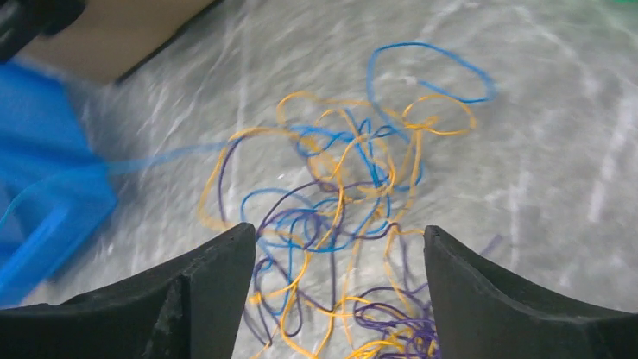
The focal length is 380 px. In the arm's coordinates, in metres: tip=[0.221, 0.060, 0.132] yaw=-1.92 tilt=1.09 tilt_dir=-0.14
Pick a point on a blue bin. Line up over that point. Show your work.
Blue bin: at (34, 147)
Spot straight below the gripper: (411, 241)
Gap right in the image ≈ -0.315 m
Gap up in the image ≈ 0.081 m
Image right, in the arm's axes = (cos(yaw), sin(yaw)) = (cos(-1.92), sin(-1.92)) = (-0.342, -0.940)
Image up, in the arm's axes = (-sin(yaw), cos(yaw)) = (0.940, -0.342)
Move = gap right × image right + gap up × image up = -0.315 × (-0.342, -0.940) + 0.081 × (0.940, -0.342) = (0.184, 0.268) m
Goal = tip + move = (0.221, 0.060) + (0.184, 0.268) = (0.405, 0.328) m
Distance to move = √(0.184² + 0.268²) = 0.325 m
Lined up before the move (within 0.02 m)? 0.325 ≥ 0.02, so no
